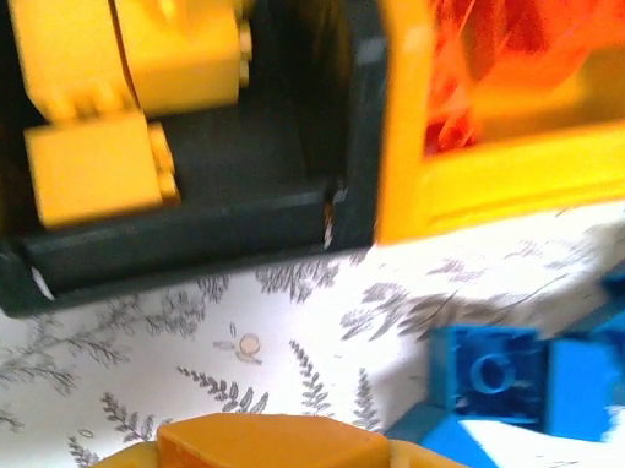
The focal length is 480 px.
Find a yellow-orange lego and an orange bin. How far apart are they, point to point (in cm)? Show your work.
Yellow-orange lego: at (97, 168), depth ≈ 15.2 cm
Orange bin: at (569, 146), depth ≈ 14.7 cm
Gap in the image plane ≈ 14.8 cm
Depth gap = 15.2 - 14.7 = 0.5 cm
Total distance = sqrt(gap in the image plane^2 + depth gap^2) = sqrt(14.8^2 + 0.5^2) = 14.8 cm
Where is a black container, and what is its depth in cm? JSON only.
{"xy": [277, 170], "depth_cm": 18.6}
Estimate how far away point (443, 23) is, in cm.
16.4
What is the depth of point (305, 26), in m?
0.15
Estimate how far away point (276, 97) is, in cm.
19.0
